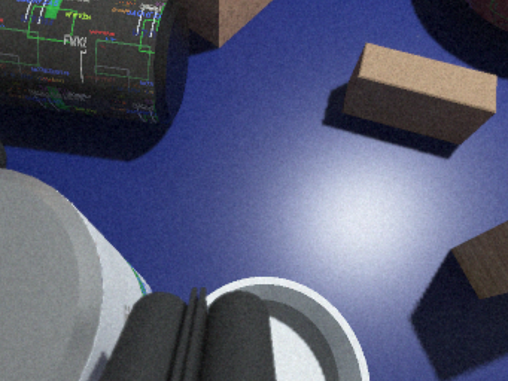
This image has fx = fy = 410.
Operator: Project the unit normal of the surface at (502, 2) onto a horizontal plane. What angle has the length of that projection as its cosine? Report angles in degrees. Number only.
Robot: 8
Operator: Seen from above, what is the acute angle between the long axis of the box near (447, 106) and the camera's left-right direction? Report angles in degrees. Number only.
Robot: 16
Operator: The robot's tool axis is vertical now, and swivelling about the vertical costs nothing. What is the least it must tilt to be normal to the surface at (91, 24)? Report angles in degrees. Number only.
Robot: 16
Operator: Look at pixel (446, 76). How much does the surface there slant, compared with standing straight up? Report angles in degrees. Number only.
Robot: 90
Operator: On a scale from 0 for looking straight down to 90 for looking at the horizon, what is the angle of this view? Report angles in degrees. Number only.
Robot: 23
